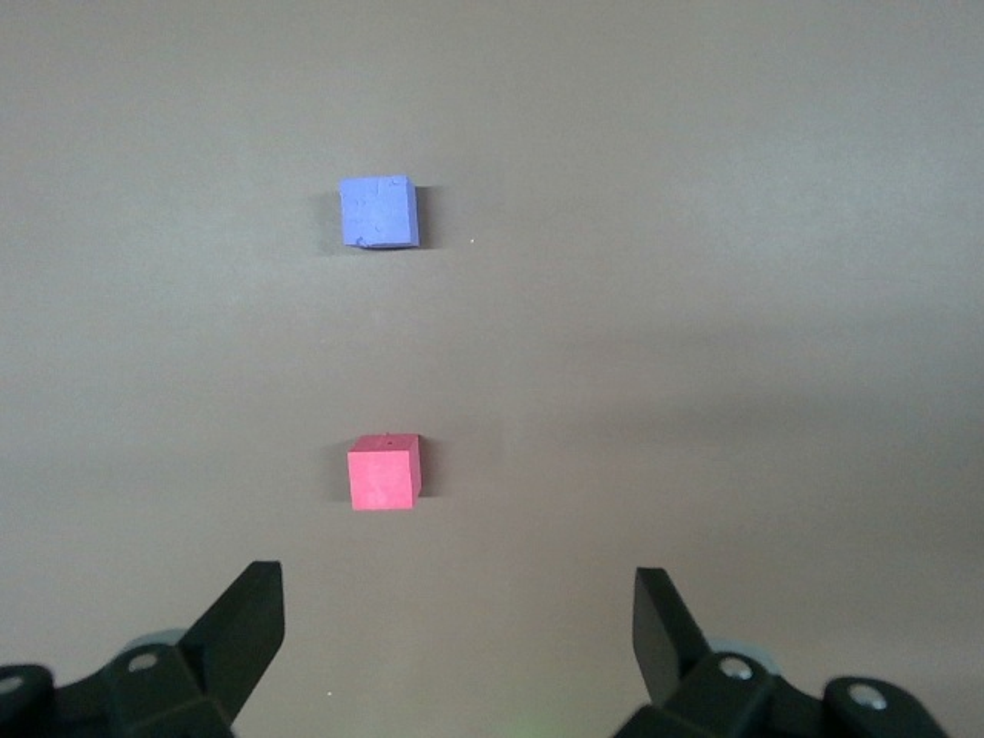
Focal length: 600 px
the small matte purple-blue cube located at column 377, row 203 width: 6.5 centimetres
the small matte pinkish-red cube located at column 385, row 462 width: 6.7 centimetres
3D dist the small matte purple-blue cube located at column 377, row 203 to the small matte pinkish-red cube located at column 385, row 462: 24.0 centimetres
